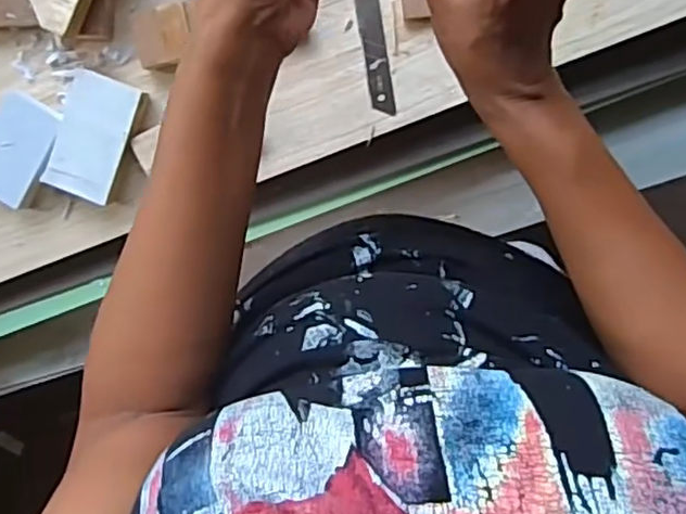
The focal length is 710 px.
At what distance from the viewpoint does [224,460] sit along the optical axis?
0.241 meters

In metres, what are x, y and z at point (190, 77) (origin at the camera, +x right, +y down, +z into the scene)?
(-0.074, -0.086, 0.334)

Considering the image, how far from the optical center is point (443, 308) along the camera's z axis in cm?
35.4

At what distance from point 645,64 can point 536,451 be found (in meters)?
0.411

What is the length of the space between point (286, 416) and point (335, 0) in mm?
360

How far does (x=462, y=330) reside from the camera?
34.8cm

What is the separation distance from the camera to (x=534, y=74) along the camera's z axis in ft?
1.185

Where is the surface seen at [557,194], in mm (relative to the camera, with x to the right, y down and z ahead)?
(111, -33, 378)

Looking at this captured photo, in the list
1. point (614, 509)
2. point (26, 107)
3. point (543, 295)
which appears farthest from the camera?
point (26, 107)

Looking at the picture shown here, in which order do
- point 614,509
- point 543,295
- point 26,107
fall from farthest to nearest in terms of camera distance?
point 26,107 → point 543,295 → point 614,509

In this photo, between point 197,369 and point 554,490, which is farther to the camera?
point 197,369

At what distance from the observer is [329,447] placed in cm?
25.0

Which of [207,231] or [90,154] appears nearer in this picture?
[207,231]

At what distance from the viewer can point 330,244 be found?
448 millimetres

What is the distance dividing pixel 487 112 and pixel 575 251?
0.088 metres

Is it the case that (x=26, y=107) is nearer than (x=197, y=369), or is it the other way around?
(x=197, y=369)

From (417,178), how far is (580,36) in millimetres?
157

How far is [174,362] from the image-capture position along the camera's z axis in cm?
35.2

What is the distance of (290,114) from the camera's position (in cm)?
53.3

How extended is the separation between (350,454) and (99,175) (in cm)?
35.1

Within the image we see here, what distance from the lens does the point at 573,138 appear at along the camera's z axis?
36.6 cm

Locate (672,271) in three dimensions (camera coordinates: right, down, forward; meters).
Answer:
(0.165, 0.007, 0.370)

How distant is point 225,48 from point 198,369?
0.160 m
